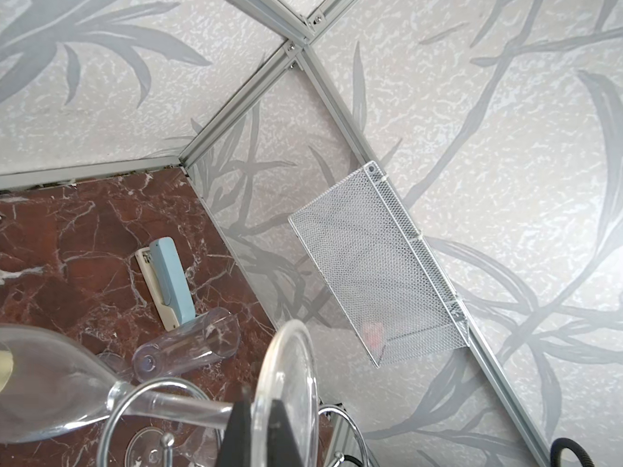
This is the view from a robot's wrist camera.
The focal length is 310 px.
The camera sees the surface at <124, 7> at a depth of 33.2cm.
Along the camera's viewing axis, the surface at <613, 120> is 56.3cm out.
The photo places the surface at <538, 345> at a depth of 67.4cm.
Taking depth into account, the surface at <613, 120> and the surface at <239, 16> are 59.2cm apart.
